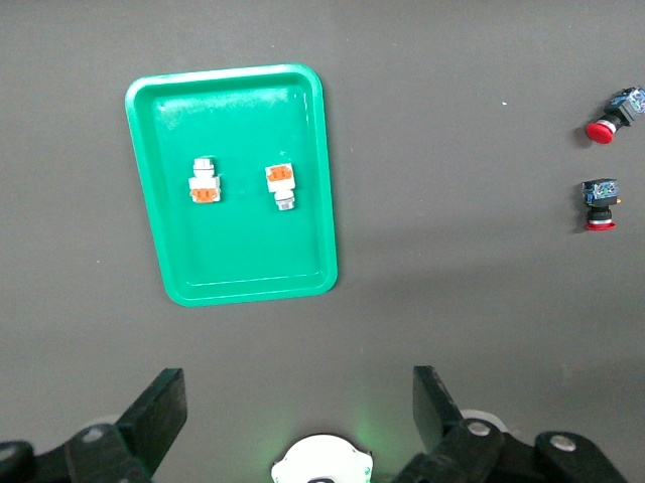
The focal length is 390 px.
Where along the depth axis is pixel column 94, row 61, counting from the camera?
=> Roughly 0.527 metres from the viewpoint.
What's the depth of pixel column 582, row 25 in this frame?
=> 0.535 metres.
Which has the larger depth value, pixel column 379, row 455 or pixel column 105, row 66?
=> The farther one is pixel column 379, row 455.
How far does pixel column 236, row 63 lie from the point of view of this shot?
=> Estimated at 0.534 metres.
